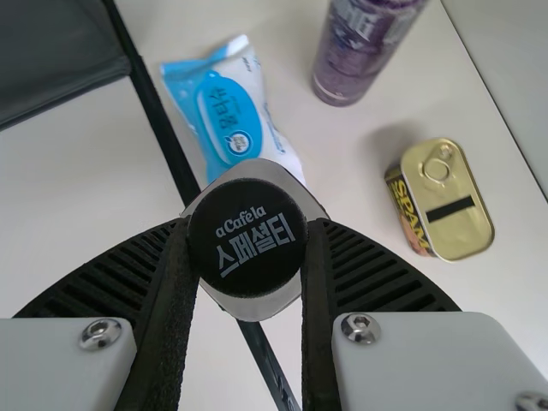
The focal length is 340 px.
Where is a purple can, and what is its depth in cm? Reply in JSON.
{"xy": [364, 30], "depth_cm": 20.9}
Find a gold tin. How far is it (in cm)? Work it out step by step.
Pixel: (443, 217)
Opposite edges: (415, 145), (460, 258)
Size in the image = √((460 - 415)² + (258 - 145)²) = 122 px
Actual size ≈ 10.1 cm
Distance = focal length · actual size / size in the image = 340 · 10.1 / 122 = 28.1 cm
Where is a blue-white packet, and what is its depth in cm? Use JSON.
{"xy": [217, 90], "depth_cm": 27.3}
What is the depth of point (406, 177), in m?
0.282
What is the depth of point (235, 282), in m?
0.105
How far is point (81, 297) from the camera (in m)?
0.080
